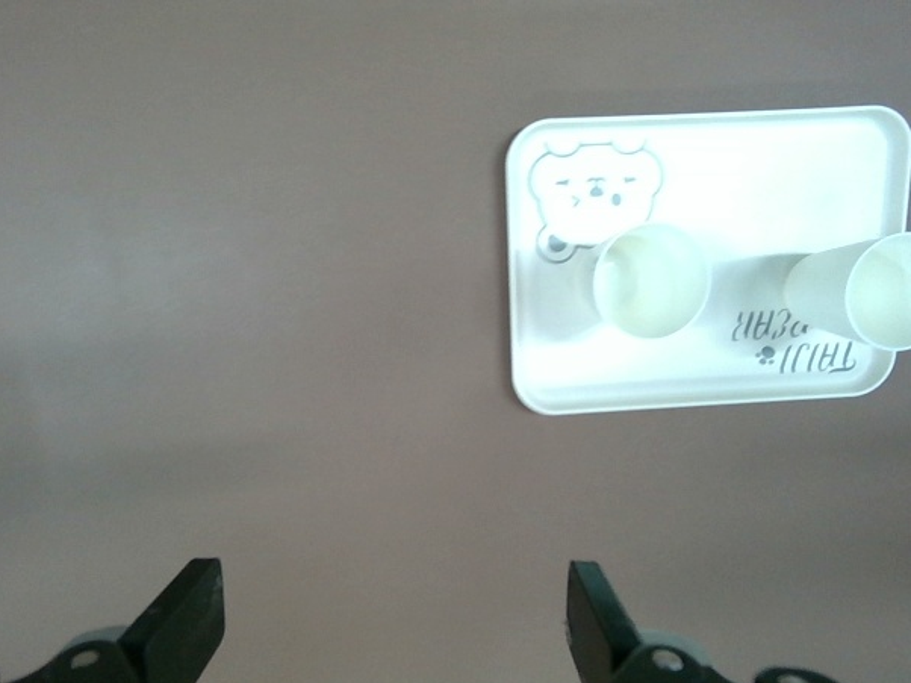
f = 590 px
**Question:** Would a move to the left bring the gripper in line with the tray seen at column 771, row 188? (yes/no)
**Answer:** no

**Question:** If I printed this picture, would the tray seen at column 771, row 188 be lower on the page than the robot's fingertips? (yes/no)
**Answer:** no

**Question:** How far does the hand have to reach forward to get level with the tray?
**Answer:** 301 millimeters

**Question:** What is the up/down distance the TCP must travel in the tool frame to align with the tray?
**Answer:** up 176 millimeters

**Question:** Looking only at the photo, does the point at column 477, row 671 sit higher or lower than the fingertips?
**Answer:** lower

